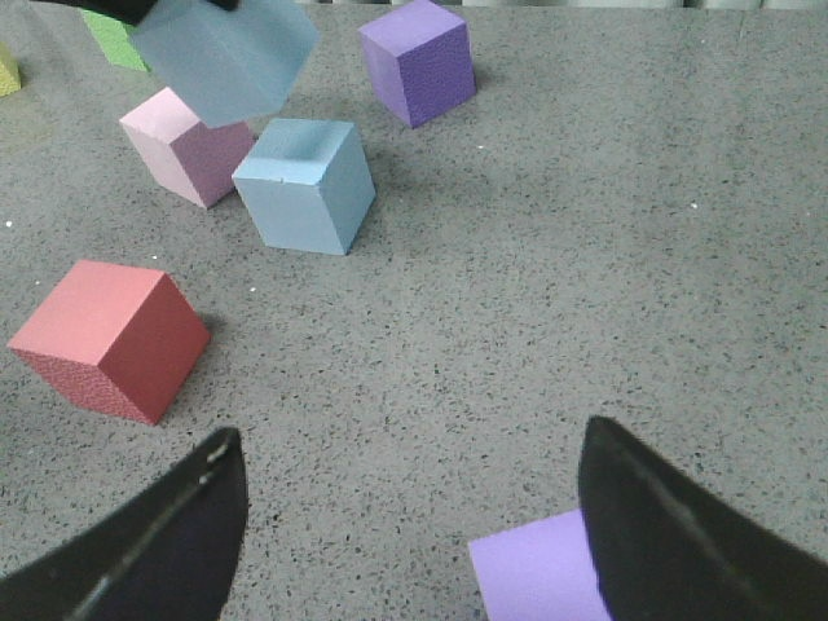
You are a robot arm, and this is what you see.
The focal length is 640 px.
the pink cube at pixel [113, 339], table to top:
2.4 inches.
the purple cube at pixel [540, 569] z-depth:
8.4 inches.
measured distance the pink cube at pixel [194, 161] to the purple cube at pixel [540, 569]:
13.8 inches.
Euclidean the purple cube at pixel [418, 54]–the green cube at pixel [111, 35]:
13.3 inches.
